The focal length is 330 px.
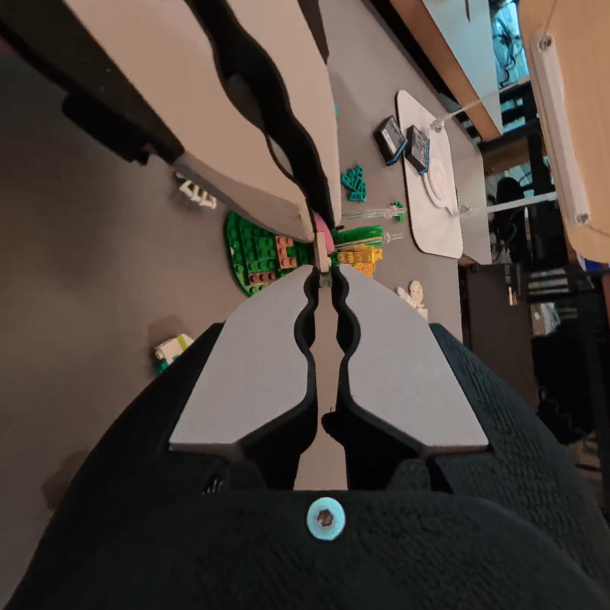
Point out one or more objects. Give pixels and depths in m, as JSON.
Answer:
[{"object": "flat tan plate", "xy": [321, 246], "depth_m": 0.128}, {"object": "studded green baseplate", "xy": [252, 249], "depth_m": 0.230}]

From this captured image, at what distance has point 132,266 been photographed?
185 millimetres

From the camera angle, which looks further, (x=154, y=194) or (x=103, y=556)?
(x=154, y=194)

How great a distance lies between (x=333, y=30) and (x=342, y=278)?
35.9cm

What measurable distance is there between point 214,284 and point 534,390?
550 millimetres

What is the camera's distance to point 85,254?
171mm

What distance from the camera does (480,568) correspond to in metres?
0.045

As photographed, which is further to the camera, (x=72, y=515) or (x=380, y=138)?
(x=380, y=138)

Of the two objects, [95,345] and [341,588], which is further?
[95,345]

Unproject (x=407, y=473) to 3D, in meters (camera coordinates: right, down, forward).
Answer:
(0.019, 0.030, 0.059)

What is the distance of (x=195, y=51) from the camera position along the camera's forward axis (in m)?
0.091

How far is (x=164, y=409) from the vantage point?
0.244 ft

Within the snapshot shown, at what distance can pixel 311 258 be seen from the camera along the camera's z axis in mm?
260

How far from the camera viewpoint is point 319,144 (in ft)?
0.374

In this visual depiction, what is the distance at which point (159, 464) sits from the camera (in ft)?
0.211

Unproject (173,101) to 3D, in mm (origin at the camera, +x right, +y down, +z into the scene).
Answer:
(-35, -56, 90)

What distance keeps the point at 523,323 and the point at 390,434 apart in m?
0.595

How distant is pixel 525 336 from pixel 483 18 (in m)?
0.670
